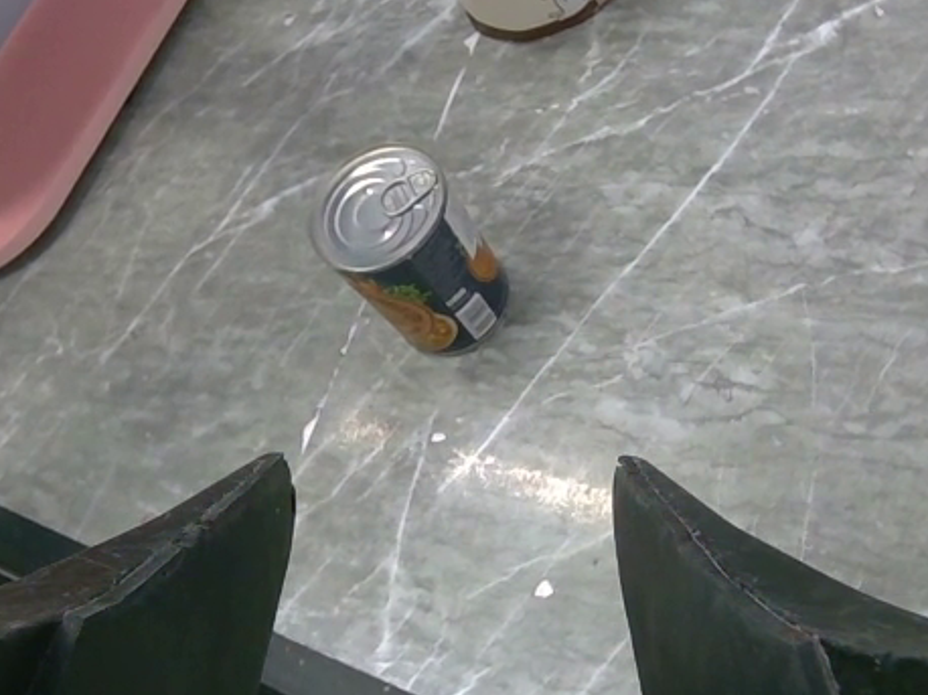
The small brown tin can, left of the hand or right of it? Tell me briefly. Hmm, left.
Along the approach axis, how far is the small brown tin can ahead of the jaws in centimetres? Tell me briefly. 20.9 cm or so.
